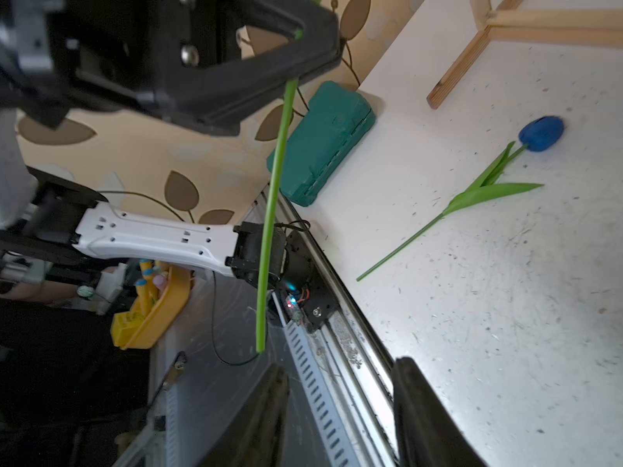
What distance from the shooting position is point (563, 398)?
21.7cm

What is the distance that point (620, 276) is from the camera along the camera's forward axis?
214mm

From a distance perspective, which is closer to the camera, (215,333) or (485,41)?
(485,41)

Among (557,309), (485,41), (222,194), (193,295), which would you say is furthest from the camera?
(193,295)

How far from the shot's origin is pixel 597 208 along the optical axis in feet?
0.787

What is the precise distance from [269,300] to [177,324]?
421 millimetres

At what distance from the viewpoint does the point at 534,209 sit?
0.911 feet

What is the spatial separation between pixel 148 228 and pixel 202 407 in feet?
1.256

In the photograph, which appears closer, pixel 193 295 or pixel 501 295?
pixel 501 295

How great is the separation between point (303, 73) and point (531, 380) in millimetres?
316

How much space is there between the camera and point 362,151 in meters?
0.511

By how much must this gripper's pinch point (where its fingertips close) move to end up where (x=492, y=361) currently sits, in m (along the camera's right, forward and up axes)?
(0.182, 0.165, -0.077)

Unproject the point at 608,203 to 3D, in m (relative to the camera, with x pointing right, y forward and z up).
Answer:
(0.298, 0.234, 0.028)

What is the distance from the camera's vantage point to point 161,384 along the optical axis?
700 mm

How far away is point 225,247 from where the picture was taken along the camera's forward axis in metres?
0.403

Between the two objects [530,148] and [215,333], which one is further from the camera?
[215,333]

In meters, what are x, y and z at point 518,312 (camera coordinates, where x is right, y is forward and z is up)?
(0.219, 0.258, -0.078)

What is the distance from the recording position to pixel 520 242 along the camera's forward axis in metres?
0.277

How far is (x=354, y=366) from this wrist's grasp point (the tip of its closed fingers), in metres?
0.300

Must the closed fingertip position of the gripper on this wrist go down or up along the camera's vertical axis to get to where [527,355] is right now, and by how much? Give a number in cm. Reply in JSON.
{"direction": "down", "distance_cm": 6.4}

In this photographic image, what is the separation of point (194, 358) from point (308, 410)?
38.3 centimetres

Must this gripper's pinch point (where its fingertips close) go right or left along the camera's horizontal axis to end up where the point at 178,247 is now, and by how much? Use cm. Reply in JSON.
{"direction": "left", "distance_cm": 19.7}

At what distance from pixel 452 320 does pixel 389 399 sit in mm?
120

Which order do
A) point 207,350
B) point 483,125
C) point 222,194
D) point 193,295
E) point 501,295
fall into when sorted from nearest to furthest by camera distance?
point 501,295, point 483,125, point 207,350, point 222,194, point 193,295

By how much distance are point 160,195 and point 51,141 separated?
0.623ft

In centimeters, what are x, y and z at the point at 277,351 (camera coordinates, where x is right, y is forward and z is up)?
(-5.8, 47.4, -19.5)

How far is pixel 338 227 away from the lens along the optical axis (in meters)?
0.484
